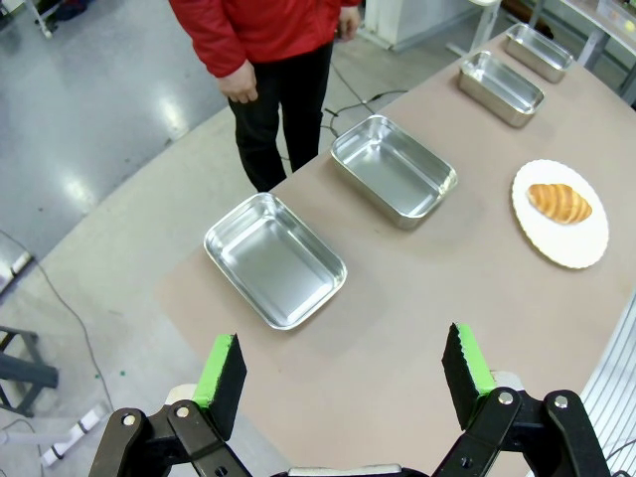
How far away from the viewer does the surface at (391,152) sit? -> 60.1 cm.
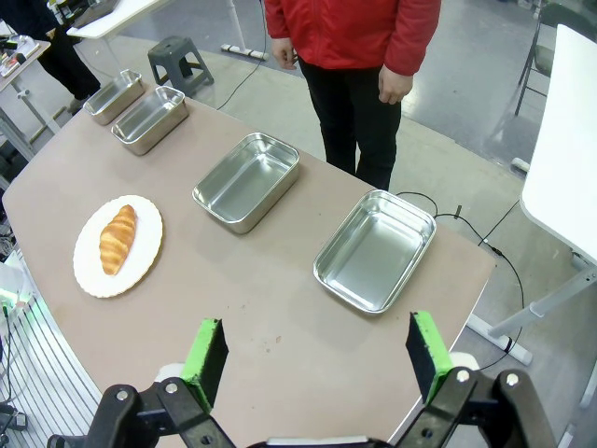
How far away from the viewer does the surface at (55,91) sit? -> 277.9 cm.
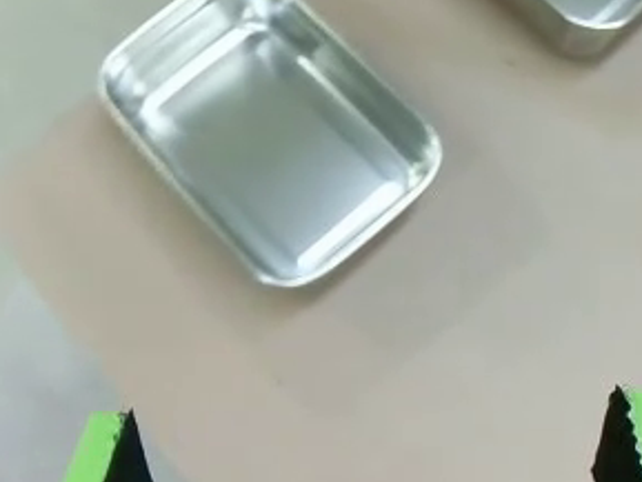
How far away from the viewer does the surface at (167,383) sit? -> 46.2 cm.
